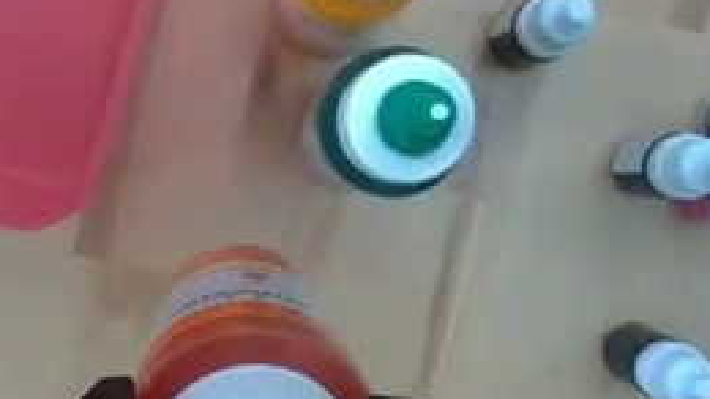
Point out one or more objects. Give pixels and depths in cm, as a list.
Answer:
- green bottle (394,127): 18.8 cm

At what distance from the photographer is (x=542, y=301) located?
0.973 ft

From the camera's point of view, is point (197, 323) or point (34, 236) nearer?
point (197, 323)

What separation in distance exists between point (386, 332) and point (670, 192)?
0.298ft

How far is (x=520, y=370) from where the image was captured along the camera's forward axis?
296 millimetres

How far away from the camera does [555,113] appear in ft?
0.967

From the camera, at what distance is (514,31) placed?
0.877 feet

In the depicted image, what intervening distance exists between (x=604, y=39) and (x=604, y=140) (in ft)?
0.101

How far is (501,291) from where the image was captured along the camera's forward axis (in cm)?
29.5

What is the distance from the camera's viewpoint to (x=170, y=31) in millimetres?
278

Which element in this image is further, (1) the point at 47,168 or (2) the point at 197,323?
(1) the point at 47,168

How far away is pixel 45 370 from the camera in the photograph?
0.906 feet

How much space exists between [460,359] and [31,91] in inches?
6.40

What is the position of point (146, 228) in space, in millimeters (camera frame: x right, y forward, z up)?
(-67, 279, -9)

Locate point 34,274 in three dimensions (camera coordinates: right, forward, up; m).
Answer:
(-0.104, 0.274, -0.024)

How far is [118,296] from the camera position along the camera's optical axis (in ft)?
0.914

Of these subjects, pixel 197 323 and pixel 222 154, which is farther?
pixel 222 154

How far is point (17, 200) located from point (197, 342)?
0.591 feet
